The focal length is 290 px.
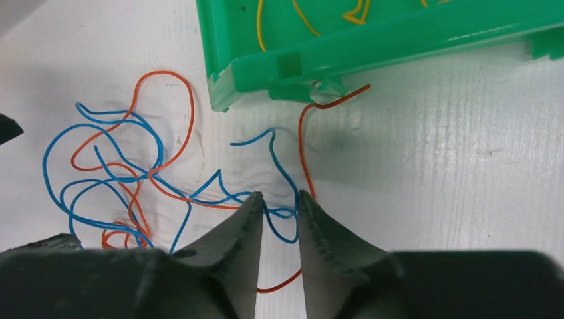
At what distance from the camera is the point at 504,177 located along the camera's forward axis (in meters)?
0.133

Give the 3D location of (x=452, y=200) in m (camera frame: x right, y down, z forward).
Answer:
(0.085, 0.019, 0.142)

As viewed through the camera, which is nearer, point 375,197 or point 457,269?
point 457,269

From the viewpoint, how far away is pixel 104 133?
211mm

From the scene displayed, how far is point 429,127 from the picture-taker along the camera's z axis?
0.141 metres

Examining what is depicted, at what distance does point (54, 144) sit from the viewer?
23.1 cm

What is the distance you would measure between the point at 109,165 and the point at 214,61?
0.141 metres

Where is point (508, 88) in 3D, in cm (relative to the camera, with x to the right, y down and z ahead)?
(10.2, -3.3, 12.8)

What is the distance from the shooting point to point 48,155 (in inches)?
9.25

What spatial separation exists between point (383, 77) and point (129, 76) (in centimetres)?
16.5

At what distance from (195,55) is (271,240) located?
124mm

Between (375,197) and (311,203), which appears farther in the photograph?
(375,197)

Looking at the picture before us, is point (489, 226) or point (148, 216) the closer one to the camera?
point (489, 226)

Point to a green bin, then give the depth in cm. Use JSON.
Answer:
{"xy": [372, 40], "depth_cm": 7.2}

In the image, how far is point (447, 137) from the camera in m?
0.139

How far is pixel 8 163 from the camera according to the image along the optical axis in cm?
25.4

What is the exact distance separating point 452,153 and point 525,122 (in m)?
0.031

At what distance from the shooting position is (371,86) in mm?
146
